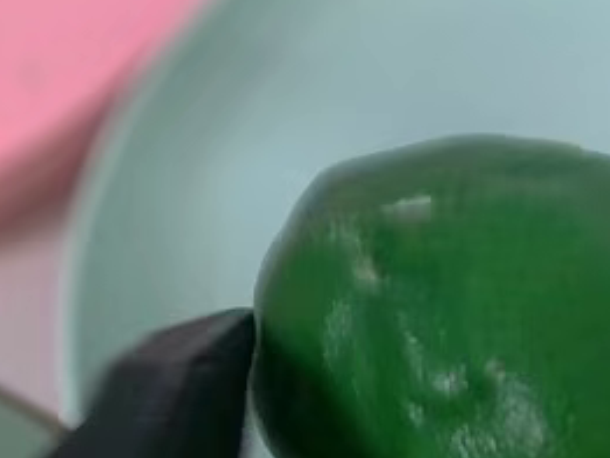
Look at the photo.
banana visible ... no
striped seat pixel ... not visible
